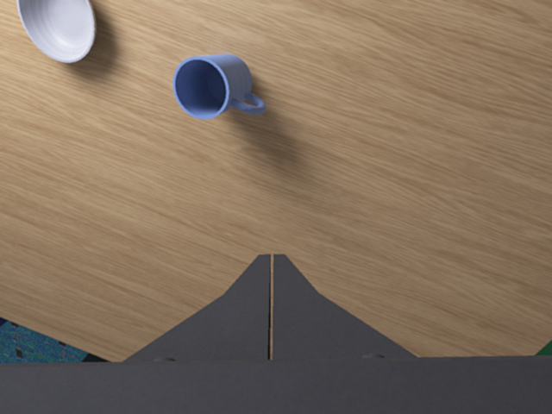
Prompt: what is distance of the bowl @ x=59, y=27 to the camera
Answer in a sentence.
Response: Along the camera's viewing axis, the bowl @ x=59, y=27 is 18.2 inches out.

Prompt: Is the mug @ x=210, y=87 less than 10 inches away from where the picture was taken?
Response: No.

Prompt: Give me the depth of the spot at pixel x=195, y=276. Answer in a sentence.
Response: Seen from the camera, the spot at pixel x=195, y=276 lies at a depth of 24.8 inches.

Prompt: Could you check if the spot at pixel x=410, y=323 is closer to the camera than 50 inches?
Response: Yes.

